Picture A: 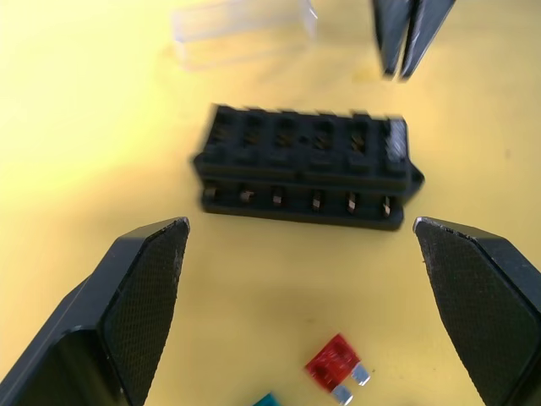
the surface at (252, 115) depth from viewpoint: 6 inches
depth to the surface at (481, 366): 3 inches
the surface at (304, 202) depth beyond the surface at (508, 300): 4 inches
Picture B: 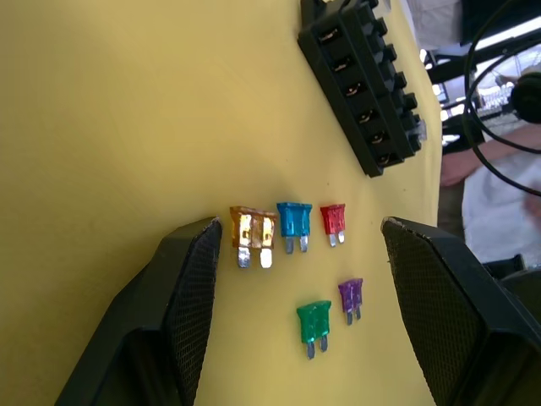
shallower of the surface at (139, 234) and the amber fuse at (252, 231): the surface at (139, 234)
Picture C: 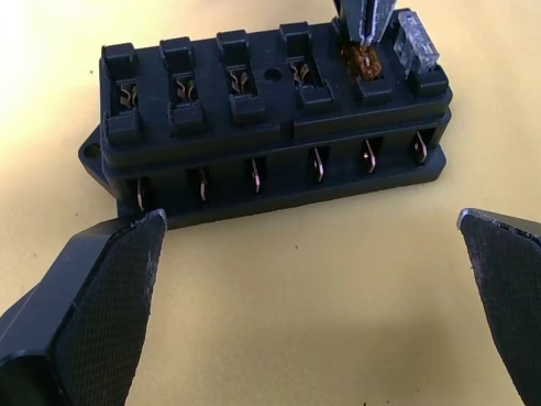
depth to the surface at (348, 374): 5 inches
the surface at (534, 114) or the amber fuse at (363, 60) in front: the amber fuse at (363, 60)
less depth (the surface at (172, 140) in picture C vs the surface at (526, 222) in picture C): the surface at (526, 222) in picture C
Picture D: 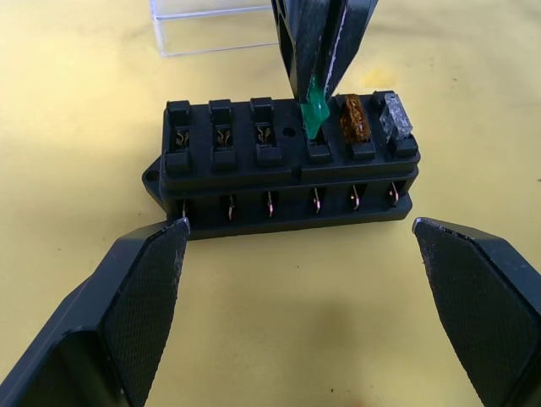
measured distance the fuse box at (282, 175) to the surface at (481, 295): 3 inches
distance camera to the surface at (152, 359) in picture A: 3 inches
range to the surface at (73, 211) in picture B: 3 inches
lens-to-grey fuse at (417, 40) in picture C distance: 5 inches
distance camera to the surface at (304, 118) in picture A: 6 inches
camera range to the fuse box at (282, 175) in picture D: 5 inches
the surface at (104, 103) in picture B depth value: 3 inches
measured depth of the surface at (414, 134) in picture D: 7 inches
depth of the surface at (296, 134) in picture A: 6 inches
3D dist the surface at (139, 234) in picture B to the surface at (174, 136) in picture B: 1 inch
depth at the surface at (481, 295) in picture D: 3 inches
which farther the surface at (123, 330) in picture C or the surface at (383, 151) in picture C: the surface at (383, 151) in picture C
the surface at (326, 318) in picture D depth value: 5 inches
